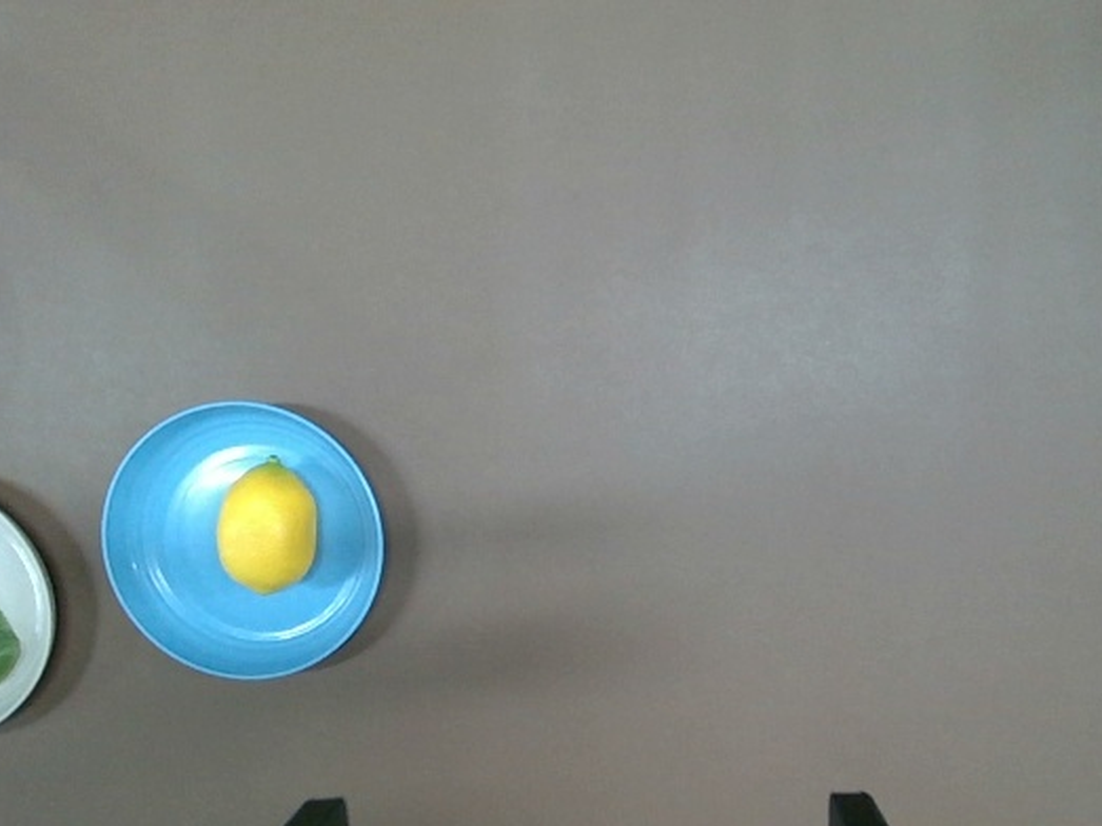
The real width of the blue plate is roughly 19.5 centimetres.
A straight line from the blue plate located at [226, 631] to the lemon located at [268, 515] would be 11.8 centimetres long.
Along its longest axis, the lemon located at [268, 515] measures 8.8 centimetres.
The distance from the camera to the lemon located at [268, 515] is 52.9 centimetres.
